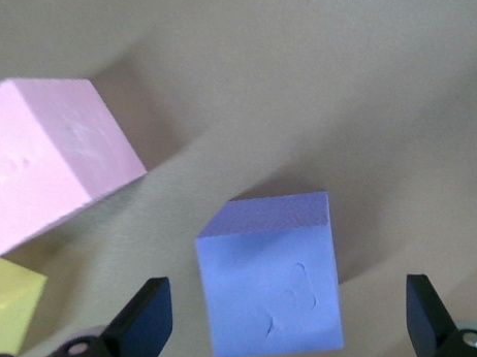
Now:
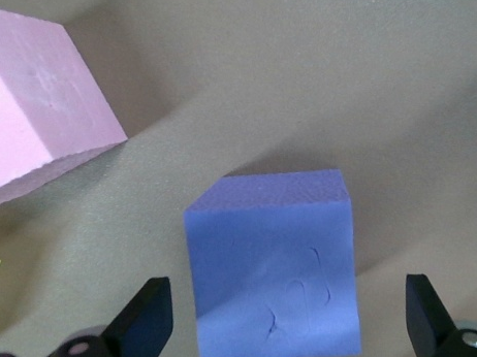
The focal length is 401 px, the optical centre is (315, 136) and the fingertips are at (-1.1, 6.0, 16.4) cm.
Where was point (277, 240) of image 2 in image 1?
[271, 258]
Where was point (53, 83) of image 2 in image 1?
[86, 133]
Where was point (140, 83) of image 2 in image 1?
[156, 125]
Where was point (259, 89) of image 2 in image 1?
[255, 126]
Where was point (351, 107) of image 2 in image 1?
[334, 138]
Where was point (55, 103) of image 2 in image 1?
[88, 151]
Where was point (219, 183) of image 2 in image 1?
[225, 207]
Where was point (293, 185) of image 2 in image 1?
[285, 209]
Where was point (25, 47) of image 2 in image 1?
[63, 107]
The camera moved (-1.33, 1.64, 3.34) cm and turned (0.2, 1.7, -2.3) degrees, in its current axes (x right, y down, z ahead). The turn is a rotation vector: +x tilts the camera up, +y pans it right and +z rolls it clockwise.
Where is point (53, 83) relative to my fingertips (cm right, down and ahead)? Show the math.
Match in image 1: (86, 133)
Lens distortion: small
Corrected for the turn = (86, 133) rotated by (-0.2, -1.7, 2.3) degrees = (70, 125)
Parallax in y = 125 − 83 = 42 px
Pixels from centre = 125 − 136 = -11 px
Depth = (focal length × move down − pixels from centre × move ahead) ÷ parallax = (401 × 1.64 − (-11) × 3.34) ÷ 42 = (657.64 − (-36.74)) ÷ 42 = 694.38 ÷ 42 = 16.5 cm
Right of the camera = (x − centre x) × depth ÷ focal length = (53 − 315) × 16.5 ÷ 401 = -10.8 cm
Down from the camera = (y − centre y) × depth ÷ focal length = (83 − 136) × 16.5 ÷ 401 = -2.2 cm
From the fingertips = (right, down, depth) − fingertips = (-10.8, -2.2, 16.5) − (-1.1, 6.0, 16.4) = (-9.7, -8.2, 0.1) cm
Would the fingertips close on that exact spot? no
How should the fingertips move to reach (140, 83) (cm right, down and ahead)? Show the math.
Match in image 1: (156, 125)
Lens distortion: small
Corrected for the turn = (156, 125) rotated by (-0.2, -1.7, 2.3) degrees = (143, 120)
Parallax in y = 120 − 83 = 37 px
Pixels from centre = 120 − 136 = -16 px
Depth = (focal length × move down − pixels from centre × move ahead) ÷ parallax = (401 × 1.64 − (-16) × 3.34) ÷ 37 = (657.64 − (-53.44)) ÷ 37 = 711.08 ÷ 37 = 19.2 cm
Right of the camera = (x − centre x) × depth ÷ focal length = (140 − 315) × 19.2 ÷ 401 = -8.4 cm
Down from the camera = (y − centre y) × depth ÷ focal length = (83 − 136) × 19.2 ÷ 401 = -2.5 cm
From the fingertips = (right, down, depth) − fingertips = (-8.4, -2.5, 19.2) − (-1.1, 6.0, 16.4) = (-7.3, -8.5, 2.8) cm
Would the fingertips close on that exact spot? no
